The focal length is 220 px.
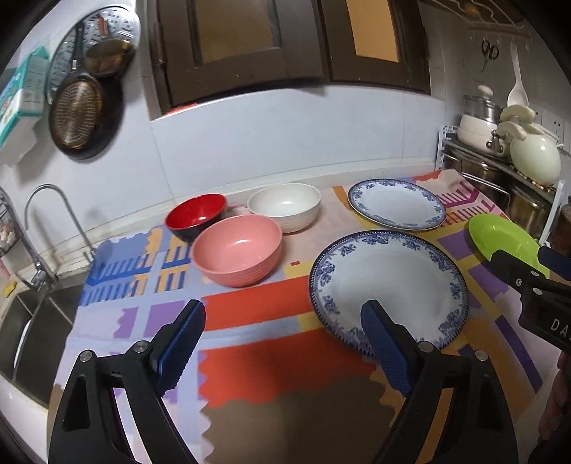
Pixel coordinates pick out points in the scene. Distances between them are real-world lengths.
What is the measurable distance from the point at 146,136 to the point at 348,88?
43.6 cm

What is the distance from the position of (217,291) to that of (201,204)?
0.648 feet

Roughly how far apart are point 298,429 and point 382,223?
0.325 metres

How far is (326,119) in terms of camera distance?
41.0cm

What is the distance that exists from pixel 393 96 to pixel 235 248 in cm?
49.9

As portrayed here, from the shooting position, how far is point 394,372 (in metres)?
0.065

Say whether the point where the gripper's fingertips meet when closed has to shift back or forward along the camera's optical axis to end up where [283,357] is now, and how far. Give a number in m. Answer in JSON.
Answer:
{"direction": "forward", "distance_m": 0.074}

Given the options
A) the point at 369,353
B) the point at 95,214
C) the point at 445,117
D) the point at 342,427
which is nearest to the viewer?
the point at 342,427

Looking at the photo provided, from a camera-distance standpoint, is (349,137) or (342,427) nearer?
(342,427)

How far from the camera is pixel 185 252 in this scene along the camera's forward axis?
1.223 ft

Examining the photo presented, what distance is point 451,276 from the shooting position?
0.232 metres

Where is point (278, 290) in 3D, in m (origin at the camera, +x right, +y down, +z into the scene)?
(-0.005, 0.062, 0.281)

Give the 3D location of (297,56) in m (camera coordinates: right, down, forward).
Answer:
(0.028, -0.346, 0.297)

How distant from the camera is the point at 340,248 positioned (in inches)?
12.27

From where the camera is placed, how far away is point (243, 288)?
0.291 meters

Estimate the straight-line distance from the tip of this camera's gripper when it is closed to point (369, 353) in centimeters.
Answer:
12.5

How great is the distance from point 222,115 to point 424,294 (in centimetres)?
45.4

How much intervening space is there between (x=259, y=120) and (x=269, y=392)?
44.2 centimetres

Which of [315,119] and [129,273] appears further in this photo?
[315,119]

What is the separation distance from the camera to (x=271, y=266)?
27.9 centimetres

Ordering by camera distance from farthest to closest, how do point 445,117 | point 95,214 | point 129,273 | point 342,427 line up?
1. point 445,117
2. point 95,214
3. point 129,273
4. point 342,427

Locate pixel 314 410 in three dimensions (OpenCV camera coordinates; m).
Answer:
(0.029, 0.152, 0.154)

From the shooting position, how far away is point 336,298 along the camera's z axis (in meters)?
0.248

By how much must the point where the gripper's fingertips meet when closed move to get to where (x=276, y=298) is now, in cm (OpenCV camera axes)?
(-0.8, 3.5, 14.0)

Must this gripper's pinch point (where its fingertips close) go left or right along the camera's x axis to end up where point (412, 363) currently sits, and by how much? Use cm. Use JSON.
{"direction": "right", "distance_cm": 4.6}

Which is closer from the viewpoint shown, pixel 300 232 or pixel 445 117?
pixel 300 232

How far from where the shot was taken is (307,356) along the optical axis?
20.2cm
